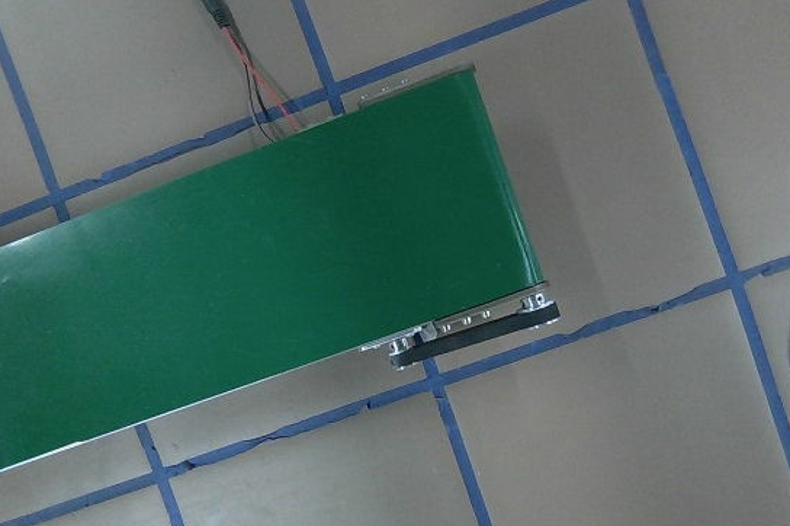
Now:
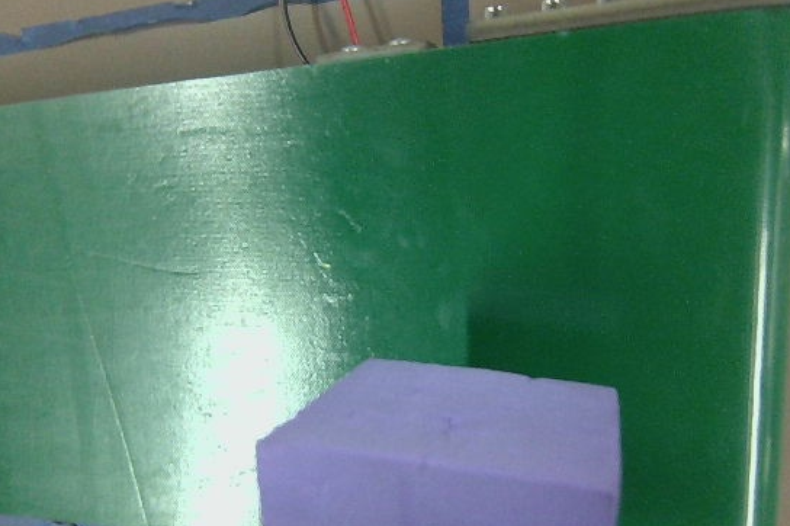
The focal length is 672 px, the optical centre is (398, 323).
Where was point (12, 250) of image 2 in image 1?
[164, 260]
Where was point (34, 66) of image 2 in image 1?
[112, 191]
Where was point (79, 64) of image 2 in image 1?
[141, 183]
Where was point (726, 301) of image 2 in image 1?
[484, 174]
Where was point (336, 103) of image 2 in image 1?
[314, 145]
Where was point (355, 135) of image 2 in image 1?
[325, 156]
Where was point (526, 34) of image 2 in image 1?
[382, 101]
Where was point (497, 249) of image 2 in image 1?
[396, 182]
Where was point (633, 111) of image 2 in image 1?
[428, 117]
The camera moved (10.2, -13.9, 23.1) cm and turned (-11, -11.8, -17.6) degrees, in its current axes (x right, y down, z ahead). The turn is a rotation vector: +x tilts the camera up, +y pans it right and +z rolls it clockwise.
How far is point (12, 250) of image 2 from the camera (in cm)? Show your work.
In image 1: (164, 260)
Lens distortion: small
Corrected for the turn = (164, 260) rotated by (11, 11.8, 17.6) degrees = (351, 85)
Shift in x = 351 - 12 = 339 px
Pixels from centre = 351 - 398 = -47 px
Depth = (focal length * move right - pixels from centre * move ahead) / shift = (672 * 10.2 - (-47) * 23.1) / 339 = (6854.4 - (-1085.7)) / 339 = 7940.1 / 339 = 23.4 cm
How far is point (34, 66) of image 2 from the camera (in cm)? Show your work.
In image 1: (112, 191)
Lens distortion: small
Corrected for the turn = (112, 191) rotated by (11, 11.8, 17.6) degrees = (321, 1)
Shift in x = 321 - 34 = 287 px
Pixels from centre = 321 - 398 = -77 px
Depth = (focal length * move right - pixels from centre * move ahead) / shift = (672 * 10.2 - (-77) * 23.1) / 287 = (6854.4 - (-1778.7)) / 287 = 8633.1 / 287 = 30.1 cm
